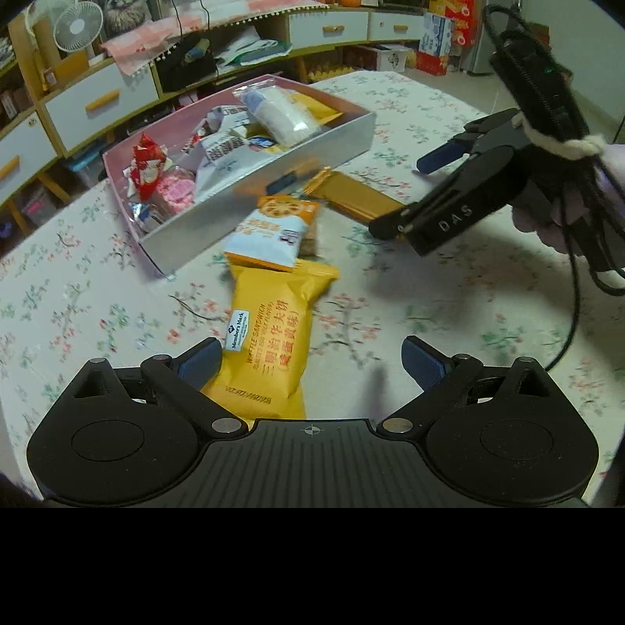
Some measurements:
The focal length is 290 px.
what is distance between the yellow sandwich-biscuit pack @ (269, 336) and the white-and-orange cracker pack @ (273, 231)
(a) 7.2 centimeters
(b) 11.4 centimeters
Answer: a
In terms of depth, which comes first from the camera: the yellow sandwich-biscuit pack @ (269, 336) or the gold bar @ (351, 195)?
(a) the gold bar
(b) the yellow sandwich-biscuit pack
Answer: b
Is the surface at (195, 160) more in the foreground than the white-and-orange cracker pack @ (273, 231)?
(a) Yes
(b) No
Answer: b
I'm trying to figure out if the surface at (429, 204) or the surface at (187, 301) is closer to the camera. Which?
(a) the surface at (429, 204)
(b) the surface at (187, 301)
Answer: a
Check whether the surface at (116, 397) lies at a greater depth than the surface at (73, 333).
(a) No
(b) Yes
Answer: a
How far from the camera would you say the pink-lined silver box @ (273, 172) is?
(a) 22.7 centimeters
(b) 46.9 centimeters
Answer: a
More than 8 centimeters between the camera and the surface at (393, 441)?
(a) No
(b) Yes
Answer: a
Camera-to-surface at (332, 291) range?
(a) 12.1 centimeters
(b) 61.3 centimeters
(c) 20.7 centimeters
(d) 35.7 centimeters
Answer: c
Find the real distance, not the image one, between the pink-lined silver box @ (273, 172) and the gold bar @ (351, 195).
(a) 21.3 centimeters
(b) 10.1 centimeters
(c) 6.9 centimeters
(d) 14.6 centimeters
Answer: c
